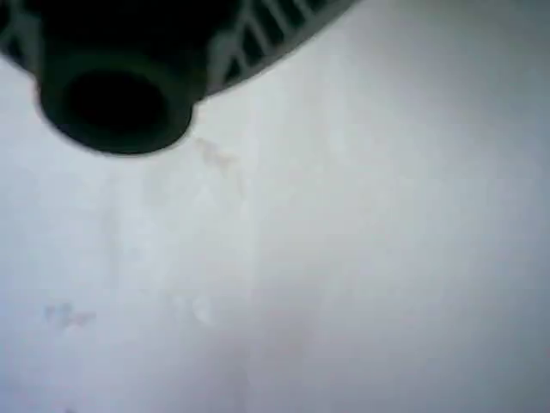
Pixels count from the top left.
From the lens, the spot at [211, 274] is about 0.224 m away.
The z-distance from the camera to the spot at [471, 170] is 0.226 m.
Seen from the camera, the spot at [212, 126] lies at a depth of 0.208 m.
The straight-line distance between the spot at [122, 166] and the spot at [70, 263] is 0.062 m.
The estimated depth of the spot at [122, 166] from the camera is 0.208 m.
The estimated depth of the spot at [368, 187] from the camera is 0.222 m.
Measured from the camera, the spot at [70, 263] is 0.216 m away.
The spot at [78, 350] sits 0.226 m from the camera.
